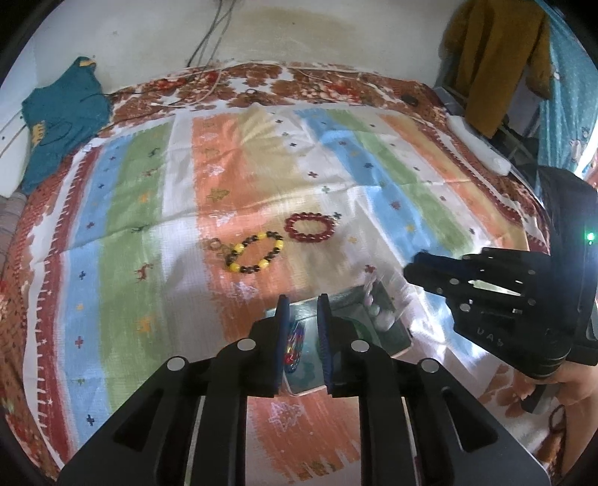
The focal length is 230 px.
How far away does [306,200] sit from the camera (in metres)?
0.401

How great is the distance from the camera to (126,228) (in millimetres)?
302

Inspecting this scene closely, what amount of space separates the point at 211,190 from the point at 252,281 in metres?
0.197

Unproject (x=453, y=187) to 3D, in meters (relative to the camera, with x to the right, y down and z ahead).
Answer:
(0.442, -0.174, 0.553)

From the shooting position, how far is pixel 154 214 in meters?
0.329

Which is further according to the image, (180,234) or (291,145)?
(291,145)

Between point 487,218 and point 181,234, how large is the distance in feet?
2.443

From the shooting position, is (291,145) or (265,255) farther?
(291,145)

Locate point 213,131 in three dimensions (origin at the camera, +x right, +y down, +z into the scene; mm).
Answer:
(-224, -290, 493)

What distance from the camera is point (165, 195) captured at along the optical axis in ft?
1.172

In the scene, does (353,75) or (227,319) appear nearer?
(227,319)

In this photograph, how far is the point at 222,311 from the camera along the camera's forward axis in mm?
265

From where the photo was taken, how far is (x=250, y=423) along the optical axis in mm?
190

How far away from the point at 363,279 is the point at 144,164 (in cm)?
50.0

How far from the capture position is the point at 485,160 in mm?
714

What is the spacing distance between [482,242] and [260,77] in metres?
0.916

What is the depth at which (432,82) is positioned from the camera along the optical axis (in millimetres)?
965

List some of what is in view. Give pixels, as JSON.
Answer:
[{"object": "striped cloth", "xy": [439, 302]}]
